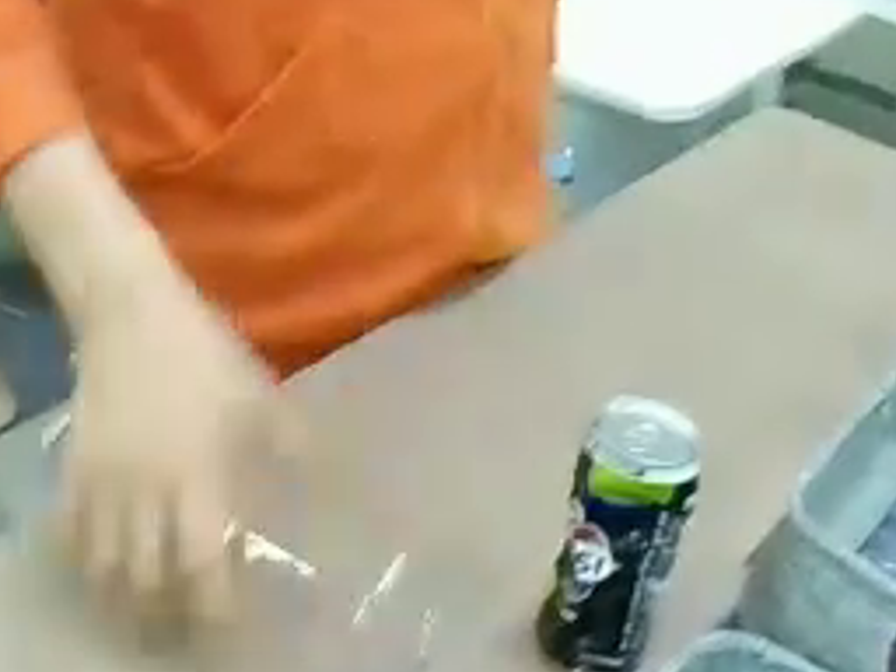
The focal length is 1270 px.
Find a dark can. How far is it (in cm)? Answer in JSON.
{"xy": [638, 467], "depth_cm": 54.2}
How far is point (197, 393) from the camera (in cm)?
55.9
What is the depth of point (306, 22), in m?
0.749
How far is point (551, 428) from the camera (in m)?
0.770
